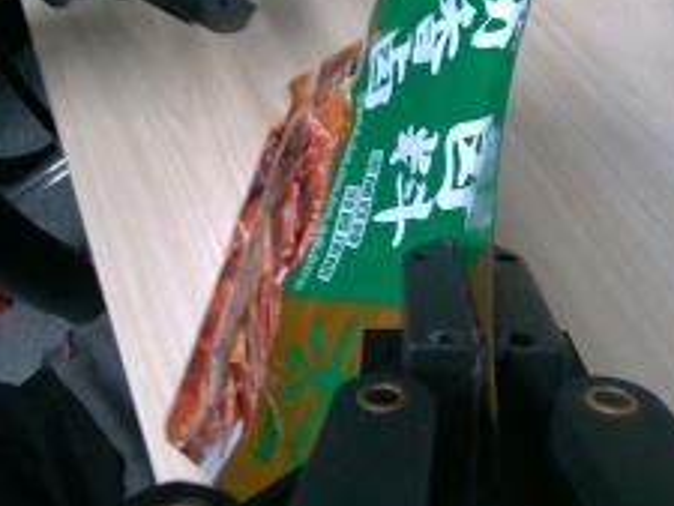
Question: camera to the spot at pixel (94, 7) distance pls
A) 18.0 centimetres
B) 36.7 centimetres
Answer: B)

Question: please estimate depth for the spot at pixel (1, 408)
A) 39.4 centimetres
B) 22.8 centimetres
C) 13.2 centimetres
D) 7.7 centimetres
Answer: A)

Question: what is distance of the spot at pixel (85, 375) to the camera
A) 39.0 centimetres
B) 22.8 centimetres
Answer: A)

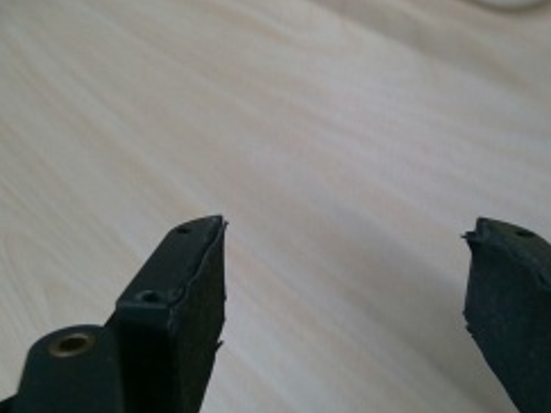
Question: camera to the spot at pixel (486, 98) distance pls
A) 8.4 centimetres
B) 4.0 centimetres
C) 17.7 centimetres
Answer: C)

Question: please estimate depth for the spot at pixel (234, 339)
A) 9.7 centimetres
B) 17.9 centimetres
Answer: B)

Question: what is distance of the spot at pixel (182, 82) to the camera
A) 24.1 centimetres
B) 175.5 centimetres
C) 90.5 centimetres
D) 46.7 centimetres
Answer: A)

